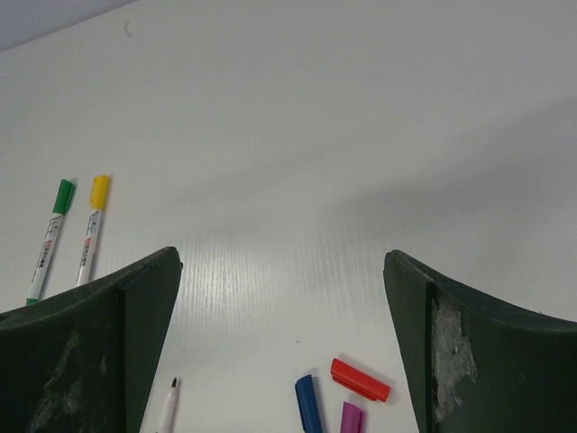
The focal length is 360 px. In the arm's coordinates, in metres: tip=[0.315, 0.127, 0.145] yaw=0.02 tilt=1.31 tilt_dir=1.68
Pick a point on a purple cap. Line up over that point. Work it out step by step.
Purple cap: pixel (353, 417)
Where the gripper would land: (347, 304)
Gap right in the picture ≈ 0.002 m
Gap up in the picture ≈ -0.074 m
Picture right, in the arm's axes = (cos(yaw), sin(yaw)) = (cos(0.02), sin(0.02)) = (1.000, 0.020)
Picture up, in the arm's axes = (-sin(yaw), cos(yaw)) = (-0.020, 1.000)
Move = gap right · picture right + gap up · picture up = 0.002 · (1.000, 0.020) + (-0.074) · (-0.020, 1.000) = (0.003, -0.074) m
Goal = tip + move = (0.315, 0.127) + (0.003, -0.074) = (0.318, 0.053) m
Distance to move = √(0.003² + (-0.074)²) = 0.074 m
Lined up before moving (within 0.02 m)? 0.074 ≥ 0.02, so no
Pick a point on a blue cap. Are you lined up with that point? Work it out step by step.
Blue cap: pixel (303, 387)
Where the gripper would land: (347, 304)
Gap right in the picture ≈ -0.033 m
Gap up in the picture ≈ -0.057 m
Picture right, in the arm's axes = (cos(yaw), sin(yaw)) = (cos(0.02), sin(0.02)) = (1.000, 0.020)
Picture up, in the arm's axes = (-sin(yaw), cos(yaw)) = (-0.020, 1.000)
Move = gap right · picture right + gap up · picture up = -0.033 · (1.000, 0.020) + (-0.057) · (-0.020, 1.000) = (-0.032, -0.058) m
Goal = tip + move = (0.315, 0.127) + (-0.032, -0.058) = (0.283, 0.069) m
Distance to move = √((-0.032)² + (-0.058)²) = 0.066 m
Lined up (within 0.02 m)? 0.066 ≥ 0.02, so no
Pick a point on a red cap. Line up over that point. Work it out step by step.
Red cap: pixel (353, 379)
Where the gripper would land: (347, 304)
Gap right in the picture ≈ 0.003 m
Gap up in the picture ≈ -0.051 m
Picture right, in the arm's axes = (cos(yaw), sin(yaw)) = (cos(0.02), sin(0.02)) = (1.000, 0.020)
Picture up, in the arm's axes = (-sin(yaw), cos(yaw)) = (-0.020, 1.000)
Move = gap right · picture right + gap up · picture up = 0.003 · (1.000, 0.020) + (-0.051) · (-0.020, 1.000) = (0.004, -0.051) m
Goal = tip + move = (0.315, 0.127) + (0.004, -0.051) = (0.319, 0.076) m
Distance to move = √(0.004² + (-0.051)²) = 0.051 m
Lined up before moving (within 0.02 m)? 0.051 ≥ 0.02, so no
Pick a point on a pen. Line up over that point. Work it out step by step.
Pen: pixel (67, 188)
Where the gripper would land: (347, 304)
Gap right in the picture ≈ -0.307 m
Gap up in the picture ≈ 0.137 m
Picture right, in the arm's axes = (cos(yaw), sin(yaw)) = (cos(0.02), sin(0.02)) = (1.000, 0.020)
Picture up, in the arm's axes = (-sin(yaw), cos(yaw)) = (-0.020, 1.000)
Move = gap right · picture right + gap up · picture up = -0.307 · (1.000, 0.020) + 0.137 · (-0.020, 1.000) = (-0.310, 0.131) m
Goal = tip + move = (0.315, 0.127) + (-0.310, 0.131) = (0.005, 0.258) m
Distance to move = √((-0.310)² + 0.131²) = 0.337 m
Lined up before moving (within 0.02 m)? 0.337 ≥ 0.02, so no
